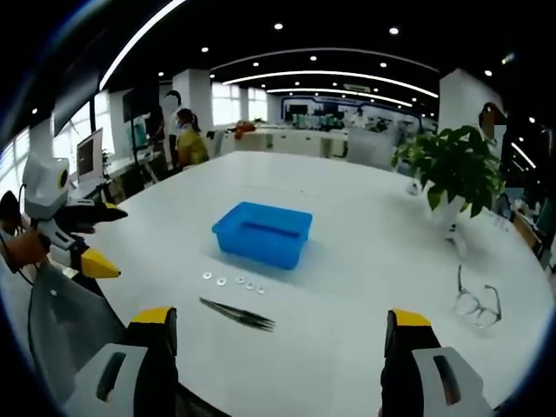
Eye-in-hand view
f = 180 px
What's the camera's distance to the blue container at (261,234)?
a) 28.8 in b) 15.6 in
b
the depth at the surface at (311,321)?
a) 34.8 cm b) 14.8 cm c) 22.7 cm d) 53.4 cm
c
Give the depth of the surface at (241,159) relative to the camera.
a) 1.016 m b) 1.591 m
a
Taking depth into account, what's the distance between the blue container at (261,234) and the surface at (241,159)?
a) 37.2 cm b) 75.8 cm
b
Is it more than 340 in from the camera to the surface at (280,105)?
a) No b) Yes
a
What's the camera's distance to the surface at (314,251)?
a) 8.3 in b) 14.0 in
b
